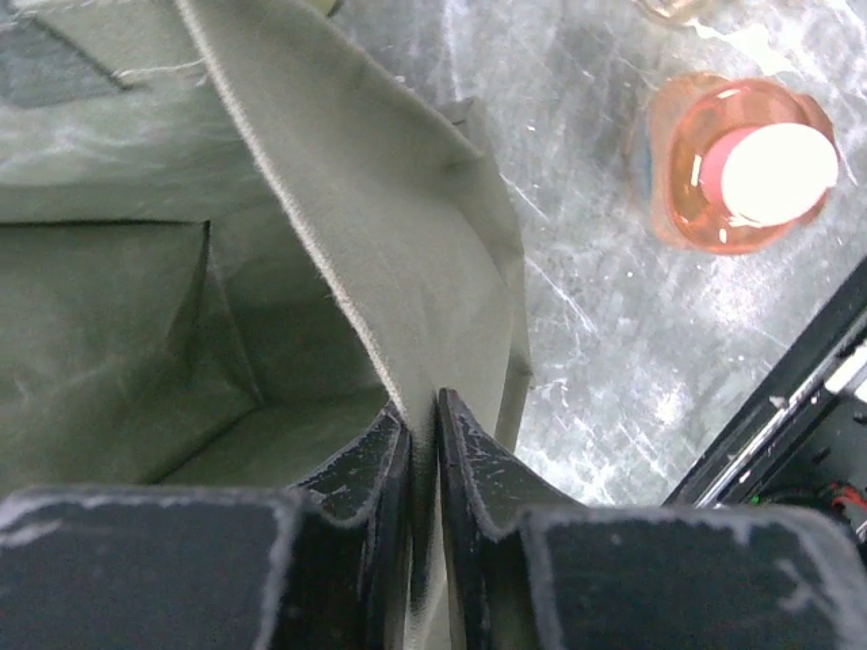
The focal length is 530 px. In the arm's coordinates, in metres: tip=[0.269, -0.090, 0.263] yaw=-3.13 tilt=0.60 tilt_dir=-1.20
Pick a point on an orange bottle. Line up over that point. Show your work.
Orange bottle: pixel (738, 159)
Where the gripper would land: (436, 395)
Gap right in the picture: about 0.082 m
Gap up in the picture: about 0.063 m
Picture right, in the arm's axes = (cos(yaw), sin(yaw)) = (cos(-3.13), sin(-3.13)) = (-1.000, -0.012)
Picture up, in the arm's axes = (-sin(yaw), cos(yaw)) = (0.012, -1.000)
Move = gap right * picture right + gap up * picture up = 0.082 * (-1.000, -0.012) + 0.063 * (0.012, -1.000) = (-0.081, -0.064) m
New position = tip + move = (0.269, -0.090) + (-0.081, -0.064) = (0.188, -0.154) m
Distance to move = sqrt((-0.081)^2 + (-0.064)^2) = 0.103 m
Lined up already (within 0.02 m)? 0.103 >= 0.02, so no
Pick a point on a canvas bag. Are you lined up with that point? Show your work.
Canvas bag: pixel (258, 247)
Where the gripper would land: (436, 395)
Gap right in the picture: about -0.211 m
Gap up in the picture: about -0.005 m, after correcting for the viewing angle (in raw pixels, the point is above the landing spot)
Picture right, in the arm's axes = (cos(yaw), sin(yaw)) = (cos(-3.13), sin(-3.13)) = (-1.000, -0.012)
Picture up, in the arm's axes = (-sin(yaw), cos(yaw)) = (0.012, -1.000)
Move = gap right * picture right + gap up * picture up = -0.211 * (-1.000, -0.012) + (-0.005) * (0.012, -1.000) = (0.211, 0.008) m
New position = tip + move = (0.269, -0.090) + (0.211, 0.008) = (0.480, -0.082) m
Distance to move = sqrt(0.211^2 + 0.008^2) = 0.211 m
Lined up (within 0.02 m)? 0.211 >= 0.02, so no
